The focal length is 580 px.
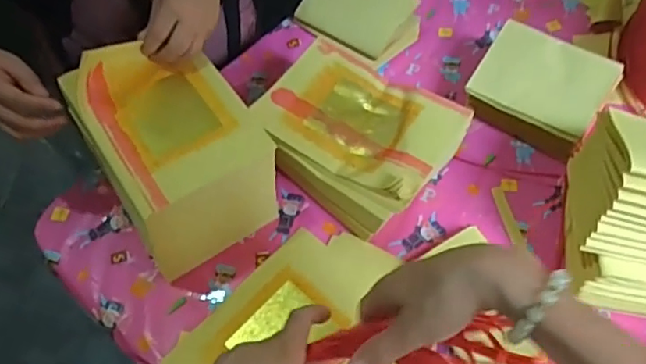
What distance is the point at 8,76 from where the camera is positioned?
61.4 centimetres

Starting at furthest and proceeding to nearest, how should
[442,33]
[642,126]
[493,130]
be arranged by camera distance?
[442,33] → [493,130] → [642,126]

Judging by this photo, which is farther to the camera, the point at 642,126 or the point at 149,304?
the point at 149,304

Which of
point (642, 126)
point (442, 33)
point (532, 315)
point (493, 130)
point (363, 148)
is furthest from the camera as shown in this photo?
point (442, 33)

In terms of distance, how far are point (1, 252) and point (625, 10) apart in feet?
4.801

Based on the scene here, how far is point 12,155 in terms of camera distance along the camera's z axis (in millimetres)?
1596

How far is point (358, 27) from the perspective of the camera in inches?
33.83

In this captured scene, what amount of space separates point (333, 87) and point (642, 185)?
0.363 meters

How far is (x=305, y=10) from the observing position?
87.9cm

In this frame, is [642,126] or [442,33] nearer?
[642,126]

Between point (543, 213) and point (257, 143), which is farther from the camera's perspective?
point (543, 213)

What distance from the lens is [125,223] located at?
0.732 m

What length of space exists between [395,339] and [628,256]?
35.8 cm

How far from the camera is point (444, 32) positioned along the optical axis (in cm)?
89.5

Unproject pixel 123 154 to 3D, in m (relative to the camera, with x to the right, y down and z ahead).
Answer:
(-0.213, -0.030, 0.617)

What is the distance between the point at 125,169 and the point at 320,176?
218 mm

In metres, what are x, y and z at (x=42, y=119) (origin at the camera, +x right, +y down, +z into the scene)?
(-0.307, -0.069, 0.633)

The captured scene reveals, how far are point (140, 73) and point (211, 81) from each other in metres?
0.080

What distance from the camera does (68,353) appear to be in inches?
54.89

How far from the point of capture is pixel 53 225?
2.388ft

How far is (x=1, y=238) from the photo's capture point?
4.832 ft

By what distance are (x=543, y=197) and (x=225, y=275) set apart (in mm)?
418

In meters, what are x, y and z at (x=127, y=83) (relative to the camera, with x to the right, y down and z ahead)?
(-0.222, -0.111, 0.658)
